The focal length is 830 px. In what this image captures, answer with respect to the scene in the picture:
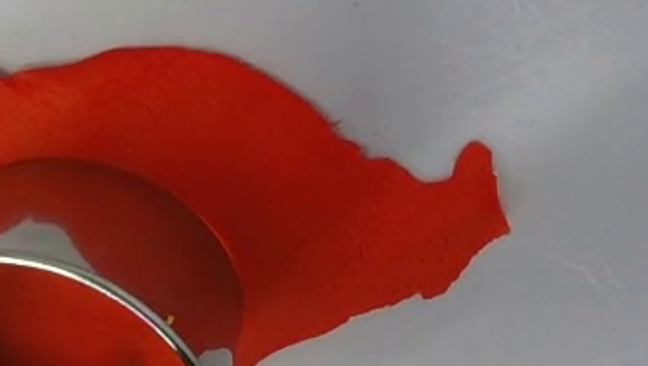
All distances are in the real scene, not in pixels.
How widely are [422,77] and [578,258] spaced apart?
0.048 meters

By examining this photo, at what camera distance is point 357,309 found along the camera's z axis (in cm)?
16.9

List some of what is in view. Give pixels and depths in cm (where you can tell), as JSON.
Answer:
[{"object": "metal ring", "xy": [2, 265]}, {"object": "dough", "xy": [345, 189], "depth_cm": 15.5}]

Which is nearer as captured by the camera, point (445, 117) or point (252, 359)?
point (445, 117)

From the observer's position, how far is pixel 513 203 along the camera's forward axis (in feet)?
0.514

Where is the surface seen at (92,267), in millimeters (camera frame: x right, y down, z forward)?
(-36, 13, 125)

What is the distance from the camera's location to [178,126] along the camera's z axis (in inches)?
5.88

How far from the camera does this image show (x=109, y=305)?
0.534 feet

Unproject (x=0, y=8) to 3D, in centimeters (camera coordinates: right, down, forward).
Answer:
(-5.6, -3.0, 14.1)

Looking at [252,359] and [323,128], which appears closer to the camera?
[323,128]

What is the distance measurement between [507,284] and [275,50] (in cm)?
6.6

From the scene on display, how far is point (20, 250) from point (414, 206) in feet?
0.237

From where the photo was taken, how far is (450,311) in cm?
17.0

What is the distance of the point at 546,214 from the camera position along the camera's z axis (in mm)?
158

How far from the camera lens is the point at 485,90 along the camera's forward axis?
14.6 centimetres

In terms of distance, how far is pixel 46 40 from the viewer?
0.144 metres
